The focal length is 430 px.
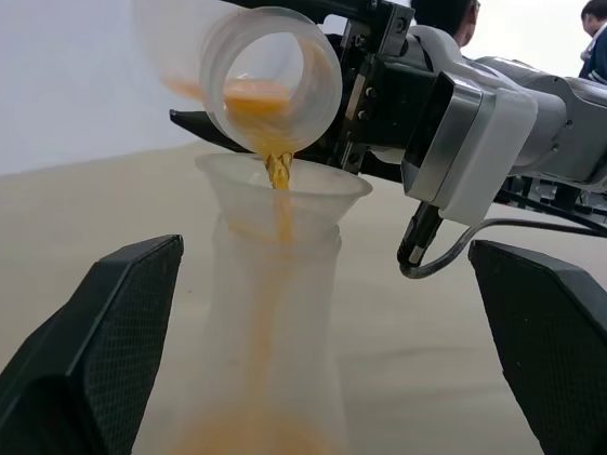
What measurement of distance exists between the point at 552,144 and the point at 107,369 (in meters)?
0.24

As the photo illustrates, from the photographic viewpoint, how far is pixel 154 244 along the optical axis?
8.8cm

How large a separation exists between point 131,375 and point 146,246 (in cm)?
2.6

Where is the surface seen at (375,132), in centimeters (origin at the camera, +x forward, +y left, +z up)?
(15.9, -2.7, 3.6)

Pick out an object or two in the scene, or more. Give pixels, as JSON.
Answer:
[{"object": "bottle", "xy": [273, 344]}, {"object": "funnel", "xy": [281, 183]}]

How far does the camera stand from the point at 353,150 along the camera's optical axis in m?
0.17

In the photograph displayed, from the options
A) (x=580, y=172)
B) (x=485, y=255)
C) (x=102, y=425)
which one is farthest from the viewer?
(x=580, y=172)

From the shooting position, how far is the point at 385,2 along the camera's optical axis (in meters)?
0.16

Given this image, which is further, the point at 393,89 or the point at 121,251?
the point at 393,89

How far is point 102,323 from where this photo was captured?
62 mm

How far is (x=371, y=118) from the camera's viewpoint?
0.512ft

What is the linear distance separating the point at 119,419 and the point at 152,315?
0.065ft

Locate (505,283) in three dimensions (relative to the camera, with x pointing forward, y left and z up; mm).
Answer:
(88, -42, -12)

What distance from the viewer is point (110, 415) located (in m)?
0.06

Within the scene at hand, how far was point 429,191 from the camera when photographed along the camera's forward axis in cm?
15.6

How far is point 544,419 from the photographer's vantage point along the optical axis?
0.238 feet

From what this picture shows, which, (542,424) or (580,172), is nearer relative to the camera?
(542,424)

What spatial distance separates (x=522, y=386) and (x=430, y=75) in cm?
11.1
